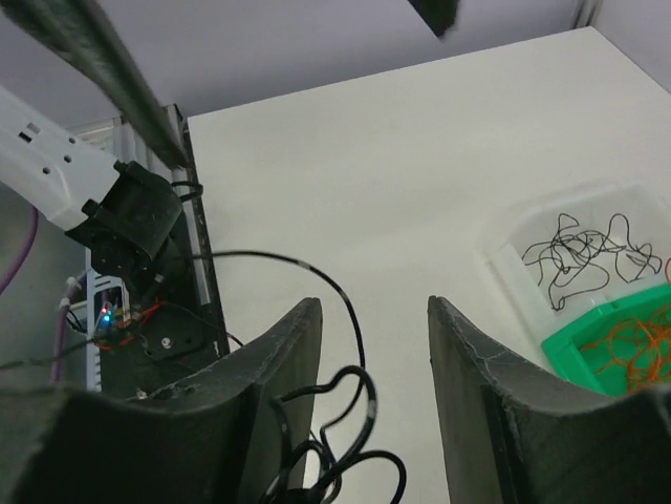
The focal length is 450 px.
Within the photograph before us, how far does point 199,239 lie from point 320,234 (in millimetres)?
143

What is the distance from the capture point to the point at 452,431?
0.095 m

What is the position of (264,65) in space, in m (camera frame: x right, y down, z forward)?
(-0.106, -0.285, 0.705)

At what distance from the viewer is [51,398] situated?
0.117 feet

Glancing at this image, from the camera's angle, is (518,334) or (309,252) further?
(309,252)

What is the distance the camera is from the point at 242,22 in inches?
25.47

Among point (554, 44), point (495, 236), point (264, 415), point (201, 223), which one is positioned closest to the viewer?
point (264, 415)

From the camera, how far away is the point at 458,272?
499 millimetres

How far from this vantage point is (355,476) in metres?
0.393

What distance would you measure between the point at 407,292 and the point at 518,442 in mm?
446

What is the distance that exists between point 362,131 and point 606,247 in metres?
0.351

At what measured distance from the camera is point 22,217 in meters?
0.601

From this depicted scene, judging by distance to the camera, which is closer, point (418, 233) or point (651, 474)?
point (651, 474)

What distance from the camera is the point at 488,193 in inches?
22.06

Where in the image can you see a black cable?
(353, 415)

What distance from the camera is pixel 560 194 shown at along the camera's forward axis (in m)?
0.550

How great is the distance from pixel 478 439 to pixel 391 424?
0.370m

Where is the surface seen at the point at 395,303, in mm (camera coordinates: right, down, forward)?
(66, 56, 484)
